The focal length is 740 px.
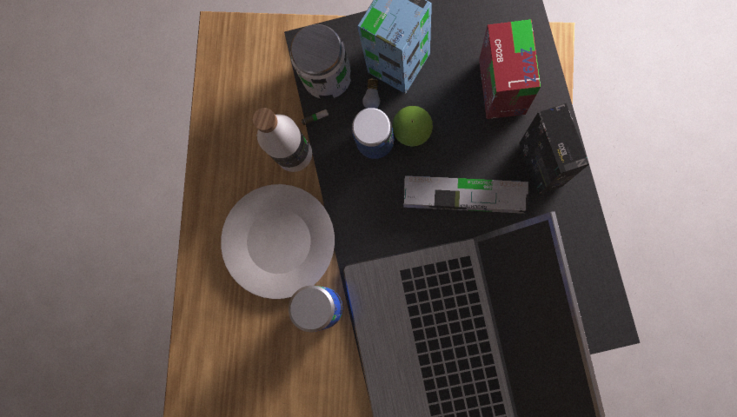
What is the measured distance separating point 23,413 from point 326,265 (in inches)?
46.70

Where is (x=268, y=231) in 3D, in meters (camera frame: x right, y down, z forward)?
(-0.160, 0.037, 1.187)

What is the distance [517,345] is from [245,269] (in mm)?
434

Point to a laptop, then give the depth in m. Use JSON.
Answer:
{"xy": [474, 328], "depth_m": 1.138}

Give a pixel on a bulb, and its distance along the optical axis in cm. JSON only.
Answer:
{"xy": [371, 95], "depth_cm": 118.0}

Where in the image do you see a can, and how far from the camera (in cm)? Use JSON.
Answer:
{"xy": [315, 308], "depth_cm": 105.1}

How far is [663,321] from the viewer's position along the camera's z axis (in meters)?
1.821

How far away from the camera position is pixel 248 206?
1.187 meters

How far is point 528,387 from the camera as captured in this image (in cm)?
107.4

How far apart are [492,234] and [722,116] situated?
1077mm

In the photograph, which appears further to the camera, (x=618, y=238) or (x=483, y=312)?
(x=618, y=238)

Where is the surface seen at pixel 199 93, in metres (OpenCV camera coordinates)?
(-0.280, -0.191, 1.231)

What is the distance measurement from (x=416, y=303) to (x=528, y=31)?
1.431 ft

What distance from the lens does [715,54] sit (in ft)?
6.215

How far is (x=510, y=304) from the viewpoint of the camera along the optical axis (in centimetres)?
108.9

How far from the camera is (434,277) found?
45.30 inches

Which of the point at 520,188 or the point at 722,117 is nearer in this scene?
the point at 520,188

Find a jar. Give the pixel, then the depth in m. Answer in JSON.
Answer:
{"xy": [321, 61], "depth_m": 1.082}

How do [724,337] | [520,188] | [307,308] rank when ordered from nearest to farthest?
[307,308], [520,188], [724,337]

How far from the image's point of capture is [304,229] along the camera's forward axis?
1184mm

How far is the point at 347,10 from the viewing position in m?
1.978
